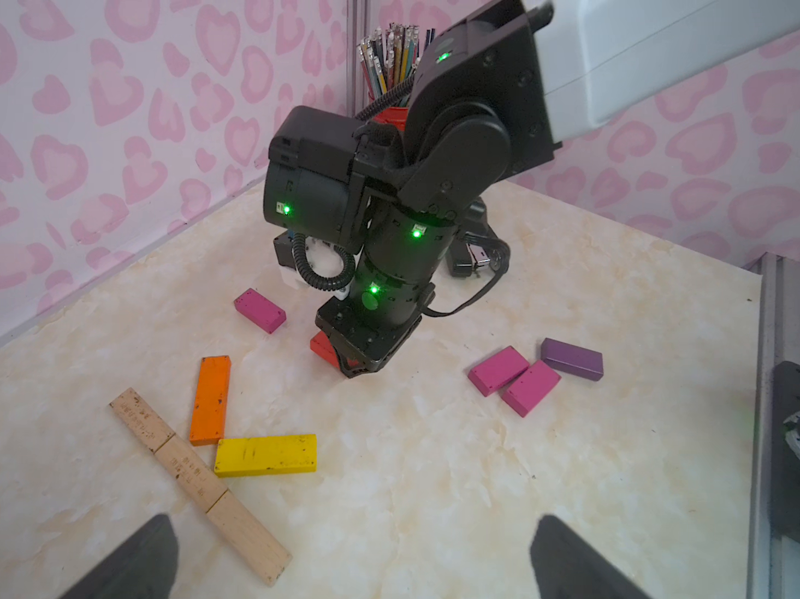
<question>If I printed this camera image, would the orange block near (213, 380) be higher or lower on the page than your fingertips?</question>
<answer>higher</answer>
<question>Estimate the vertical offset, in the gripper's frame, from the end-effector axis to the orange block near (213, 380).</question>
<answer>13.2 centimeters down</answer>
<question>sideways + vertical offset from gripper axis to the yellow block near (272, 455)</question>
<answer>7.4 centimeters left, 16.2 centimeters down</answer>
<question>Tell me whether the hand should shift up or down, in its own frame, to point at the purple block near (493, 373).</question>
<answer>down</answer>
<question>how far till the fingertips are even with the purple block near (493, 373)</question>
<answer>26.0 centimeters</answer>
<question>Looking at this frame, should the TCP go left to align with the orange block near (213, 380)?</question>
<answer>yes</answer>
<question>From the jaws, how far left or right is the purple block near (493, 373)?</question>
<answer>14.7 centimeters right</answer>
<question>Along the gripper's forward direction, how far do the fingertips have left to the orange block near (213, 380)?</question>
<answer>25.3 centimeters</answer>
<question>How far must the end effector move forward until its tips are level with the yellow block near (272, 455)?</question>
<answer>18.6 centimeters</answer>
